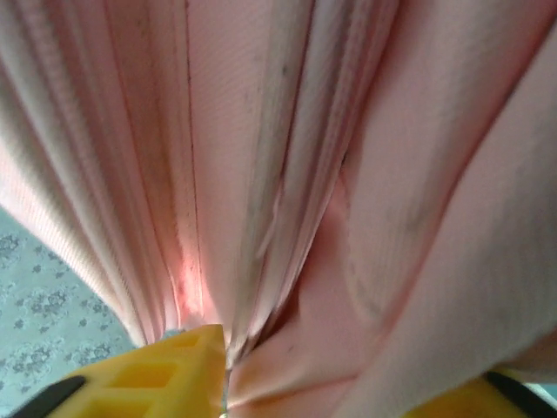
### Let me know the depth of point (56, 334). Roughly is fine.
54 centimeters

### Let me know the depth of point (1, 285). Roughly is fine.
52 centimeters

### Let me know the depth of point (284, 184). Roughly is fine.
8 centimeters

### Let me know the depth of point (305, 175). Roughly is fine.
7 centimeters

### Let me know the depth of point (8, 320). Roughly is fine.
52 centimeters

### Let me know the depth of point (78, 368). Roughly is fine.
55 centimeters

